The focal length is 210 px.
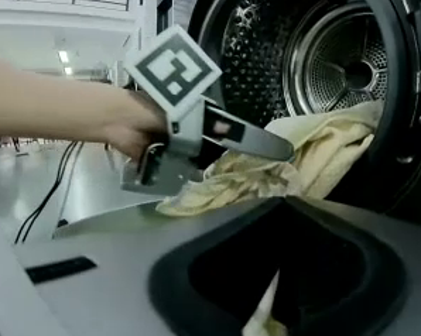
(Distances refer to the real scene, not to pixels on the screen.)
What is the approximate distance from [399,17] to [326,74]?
1.847ft

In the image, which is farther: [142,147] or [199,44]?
[199,44]

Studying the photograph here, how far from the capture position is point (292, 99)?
67.0cm

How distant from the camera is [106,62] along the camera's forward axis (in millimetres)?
4621

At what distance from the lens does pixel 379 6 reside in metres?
0.119

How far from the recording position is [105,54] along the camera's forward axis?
178.97 inches

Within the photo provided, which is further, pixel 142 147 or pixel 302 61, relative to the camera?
pixel 302 61

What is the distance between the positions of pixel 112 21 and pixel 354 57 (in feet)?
16.910

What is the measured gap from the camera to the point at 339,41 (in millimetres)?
516

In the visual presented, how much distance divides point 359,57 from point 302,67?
0.686 ft

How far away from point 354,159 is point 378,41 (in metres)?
0.515

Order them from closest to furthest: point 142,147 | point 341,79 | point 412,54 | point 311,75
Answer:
point 412,54 < point 142,147 < point 341,79 < point 311,75

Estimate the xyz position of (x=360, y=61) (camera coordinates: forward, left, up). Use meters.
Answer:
(0.482, -0.454, 0.307)

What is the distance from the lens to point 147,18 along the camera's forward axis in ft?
11.370

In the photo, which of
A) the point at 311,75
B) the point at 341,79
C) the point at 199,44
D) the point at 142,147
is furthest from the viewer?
the point at 311,75

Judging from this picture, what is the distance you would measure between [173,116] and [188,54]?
5.9 cm

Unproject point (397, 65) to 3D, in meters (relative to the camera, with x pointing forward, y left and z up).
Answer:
(0.129, -0.170, 0.084)

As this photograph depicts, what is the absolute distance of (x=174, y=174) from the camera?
233mm

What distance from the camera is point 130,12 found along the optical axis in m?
4.048

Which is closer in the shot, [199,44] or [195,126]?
[195,126]

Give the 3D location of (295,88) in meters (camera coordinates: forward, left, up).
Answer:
(0.667, -0.292, 0.271)

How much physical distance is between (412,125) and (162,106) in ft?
0.765

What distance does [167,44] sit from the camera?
179mm
